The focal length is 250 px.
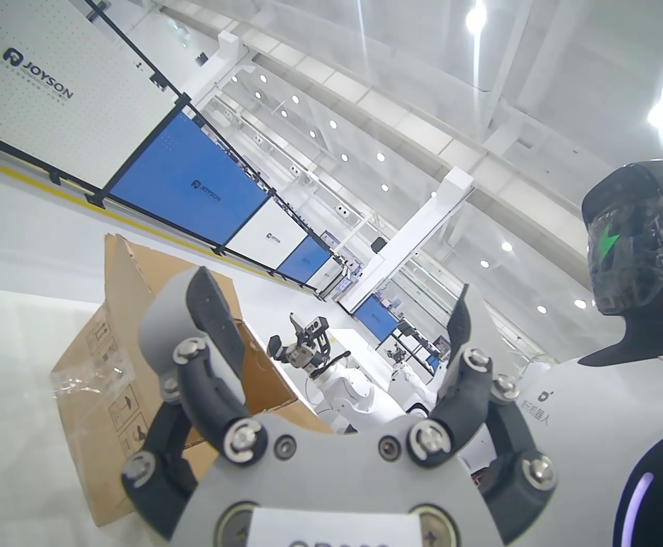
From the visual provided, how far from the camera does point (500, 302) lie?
21.926 feet

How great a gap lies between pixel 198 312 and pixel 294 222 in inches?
160.16

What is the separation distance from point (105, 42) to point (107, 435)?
2.300 meters

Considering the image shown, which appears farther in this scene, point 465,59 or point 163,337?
point 465,59

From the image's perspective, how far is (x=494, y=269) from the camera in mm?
6829

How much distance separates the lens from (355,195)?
7648 millimetres

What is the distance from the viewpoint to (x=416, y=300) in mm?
7507

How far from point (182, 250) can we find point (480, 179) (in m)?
5.801

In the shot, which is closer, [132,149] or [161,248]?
[132,149]

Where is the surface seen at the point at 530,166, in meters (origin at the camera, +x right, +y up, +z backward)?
(4.028, 2.247, -4.995)

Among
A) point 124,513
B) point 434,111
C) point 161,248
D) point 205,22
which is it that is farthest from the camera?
point 205,22

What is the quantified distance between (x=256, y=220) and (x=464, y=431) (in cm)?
361.8

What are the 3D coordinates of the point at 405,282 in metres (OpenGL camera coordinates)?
(2.089, -0.269, -7.635)

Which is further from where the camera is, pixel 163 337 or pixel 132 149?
pixel 132 149

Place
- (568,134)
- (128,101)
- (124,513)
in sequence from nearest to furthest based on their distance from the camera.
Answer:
(124,513) < (128,101) < (568,134)

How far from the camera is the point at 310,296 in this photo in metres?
5.789

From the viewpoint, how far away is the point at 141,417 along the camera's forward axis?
25.6 cm

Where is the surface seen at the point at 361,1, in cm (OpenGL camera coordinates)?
(44.3, 526.4, -442.5)

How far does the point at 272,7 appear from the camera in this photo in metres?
5.701

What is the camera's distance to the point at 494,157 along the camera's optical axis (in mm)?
5330

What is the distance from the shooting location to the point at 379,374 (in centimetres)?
191.4

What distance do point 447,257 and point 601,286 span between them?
24.856 feet

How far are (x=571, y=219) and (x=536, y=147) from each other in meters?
1.665
